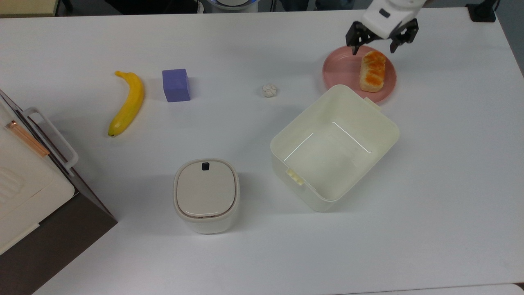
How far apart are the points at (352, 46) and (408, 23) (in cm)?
13.1
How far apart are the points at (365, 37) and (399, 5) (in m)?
0.155
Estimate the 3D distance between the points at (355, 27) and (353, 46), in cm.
6.9
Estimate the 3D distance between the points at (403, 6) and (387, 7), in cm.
3.2
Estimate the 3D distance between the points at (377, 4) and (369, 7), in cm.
1.5
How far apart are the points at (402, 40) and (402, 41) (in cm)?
0.3
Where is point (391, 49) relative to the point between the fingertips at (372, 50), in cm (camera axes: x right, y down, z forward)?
4.4, 0.0, -0.5
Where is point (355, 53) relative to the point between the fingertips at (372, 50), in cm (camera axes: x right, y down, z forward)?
-4.5, 1.0, -0.9
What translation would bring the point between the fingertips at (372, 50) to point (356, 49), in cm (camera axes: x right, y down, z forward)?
-4.6, 0.6, -2.5
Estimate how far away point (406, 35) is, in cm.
84.4
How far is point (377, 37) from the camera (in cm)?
80.6
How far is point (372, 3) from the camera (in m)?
0.696
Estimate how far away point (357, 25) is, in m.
0.796
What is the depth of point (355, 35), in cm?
80.8
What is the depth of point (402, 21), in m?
0.700
